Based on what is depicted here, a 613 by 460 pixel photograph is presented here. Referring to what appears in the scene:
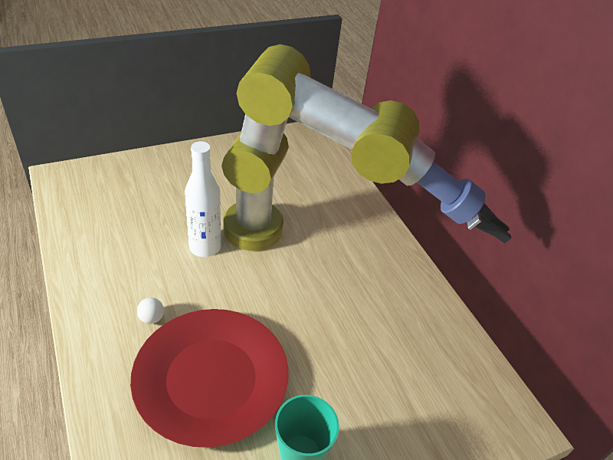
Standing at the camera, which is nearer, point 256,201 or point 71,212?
point 256,201

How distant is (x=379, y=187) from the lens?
4.853ft

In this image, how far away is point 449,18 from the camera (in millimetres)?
1077

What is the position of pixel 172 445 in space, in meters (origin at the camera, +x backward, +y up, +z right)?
(-0.799, -0.305, -0.190)

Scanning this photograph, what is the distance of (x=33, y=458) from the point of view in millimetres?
1586

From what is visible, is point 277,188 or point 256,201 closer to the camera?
point 256,201

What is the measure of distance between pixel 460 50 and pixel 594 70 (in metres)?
0.303

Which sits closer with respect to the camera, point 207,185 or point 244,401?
point 244,401

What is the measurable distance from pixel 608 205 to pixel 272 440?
0.604 m

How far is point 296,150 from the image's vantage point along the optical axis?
131.5cm

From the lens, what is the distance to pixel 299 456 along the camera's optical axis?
28.21 inches

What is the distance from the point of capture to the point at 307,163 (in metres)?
1.284

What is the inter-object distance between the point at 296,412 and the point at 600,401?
52.5cm

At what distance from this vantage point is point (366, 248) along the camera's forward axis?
3.649 ft

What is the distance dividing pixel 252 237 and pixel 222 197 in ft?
0.539

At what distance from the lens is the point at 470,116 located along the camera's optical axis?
1085 mm

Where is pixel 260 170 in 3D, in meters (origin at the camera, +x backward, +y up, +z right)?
(-0.942, 0.099, -0.077)
